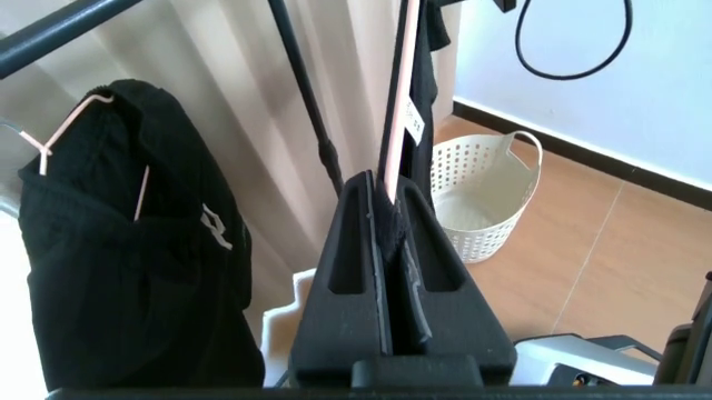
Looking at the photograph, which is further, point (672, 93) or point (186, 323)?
point (672, 93)

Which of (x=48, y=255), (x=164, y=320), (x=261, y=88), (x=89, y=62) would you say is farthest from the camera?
(x=261, y=88)

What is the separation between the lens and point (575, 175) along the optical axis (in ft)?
4.836

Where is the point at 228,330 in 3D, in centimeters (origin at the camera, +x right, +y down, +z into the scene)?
(-19.3, 20.2, 55.4)

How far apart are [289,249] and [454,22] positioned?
103.0 cm

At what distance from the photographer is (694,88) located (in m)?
1.048

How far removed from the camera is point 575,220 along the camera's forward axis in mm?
1364

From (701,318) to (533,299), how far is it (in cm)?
92.4

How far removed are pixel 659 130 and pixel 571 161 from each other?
343 millimetres

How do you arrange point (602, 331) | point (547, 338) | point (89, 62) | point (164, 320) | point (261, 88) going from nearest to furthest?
point (164, 320) < point (89, 62) < point (261, 88) < point (547, 338) < point (602, 331)

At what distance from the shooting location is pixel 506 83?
1455mm

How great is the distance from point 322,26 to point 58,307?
71.4 centimetres

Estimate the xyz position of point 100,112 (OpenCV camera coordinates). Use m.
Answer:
(-0.303, -0.105, 0.428)

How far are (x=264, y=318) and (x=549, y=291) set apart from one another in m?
1.011

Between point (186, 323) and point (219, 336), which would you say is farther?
point (219, 336)

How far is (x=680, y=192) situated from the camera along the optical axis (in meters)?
1.298

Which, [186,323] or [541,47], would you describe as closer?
[186,323]

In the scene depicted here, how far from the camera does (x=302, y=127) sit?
934 millimetres

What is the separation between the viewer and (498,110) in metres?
1.581

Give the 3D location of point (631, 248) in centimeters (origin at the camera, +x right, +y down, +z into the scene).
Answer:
(98.5, 17.3, 126.5)

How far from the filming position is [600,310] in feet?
3.841

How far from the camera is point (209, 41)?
2.043 feet

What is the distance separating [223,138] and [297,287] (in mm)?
809
